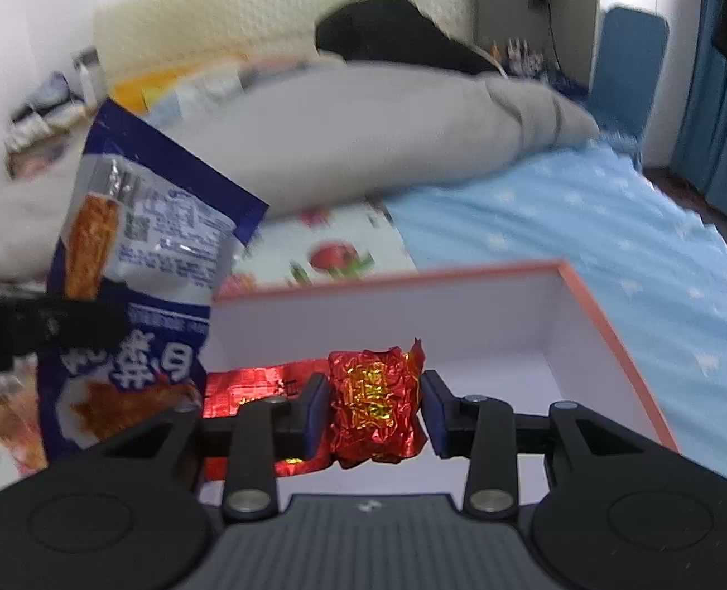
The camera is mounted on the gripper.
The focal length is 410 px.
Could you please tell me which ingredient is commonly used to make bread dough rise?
Yeast
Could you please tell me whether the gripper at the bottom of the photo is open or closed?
Closed around something shiny
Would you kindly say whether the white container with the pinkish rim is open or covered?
Open at the top
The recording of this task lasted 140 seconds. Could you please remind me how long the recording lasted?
140 seconds
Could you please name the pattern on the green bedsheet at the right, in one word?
Blue
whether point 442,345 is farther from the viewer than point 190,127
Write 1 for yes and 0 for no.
0
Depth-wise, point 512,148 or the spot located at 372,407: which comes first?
the spot located at 372,407
